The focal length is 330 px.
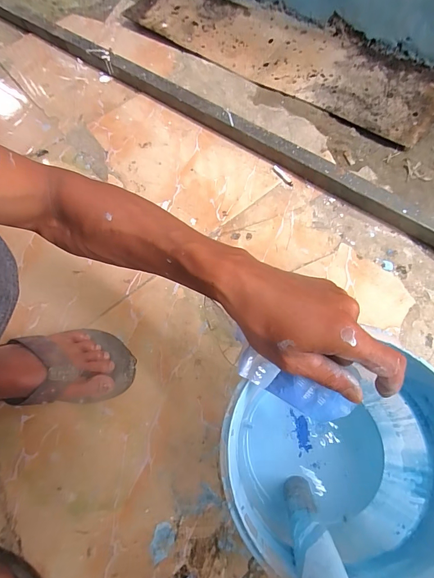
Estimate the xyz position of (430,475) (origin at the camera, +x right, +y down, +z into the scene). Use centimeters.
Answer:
(20.9, 18.3, 32.0)

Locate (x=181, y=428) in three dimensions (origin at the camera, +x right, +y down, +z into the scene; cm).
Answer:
(-5.1, 19.9, 47.2)

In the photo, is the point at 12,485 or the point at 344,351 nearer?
the point at 344,351

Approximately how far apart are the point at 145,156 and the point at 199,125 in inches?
5.37

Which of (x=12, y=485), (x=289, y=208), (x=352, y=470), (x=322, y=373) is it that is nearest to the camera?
(x=322, y=373)

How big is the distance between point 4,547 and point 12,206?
1.462ft

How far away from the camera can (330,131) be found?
688mm

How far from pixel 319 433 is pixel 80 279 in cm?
45.2

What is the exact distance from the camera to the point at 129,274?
57.1 cm

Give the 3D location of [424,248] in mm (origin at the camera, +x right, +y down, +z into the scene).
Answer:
(353, -69, 555)

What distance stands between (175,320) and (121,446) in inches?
7.80

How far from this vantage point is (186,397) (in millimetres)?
489

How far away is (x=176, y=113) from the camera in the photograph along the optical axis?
728 mm

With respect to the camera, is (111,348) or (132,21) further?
(132,21)

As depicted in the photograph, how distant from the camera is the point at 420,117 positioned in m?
0.66

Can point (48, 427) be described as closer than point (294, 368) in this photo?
No

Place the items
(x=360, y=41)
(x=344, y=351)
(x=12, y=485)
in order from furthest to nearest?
(x=360, y=41)
(x=12, y=485)
(x=344, y=351)

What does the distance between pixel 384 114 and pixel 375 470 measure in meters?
0.67

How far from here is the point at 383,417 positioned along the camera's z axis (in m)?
0.41

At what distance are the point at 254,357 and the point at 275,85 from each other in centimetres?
70.1

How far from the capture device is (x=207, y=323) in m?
0.53

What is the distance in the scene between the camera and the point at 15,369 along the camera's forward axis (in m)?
0.45

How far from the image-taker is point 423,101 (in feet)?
2.23
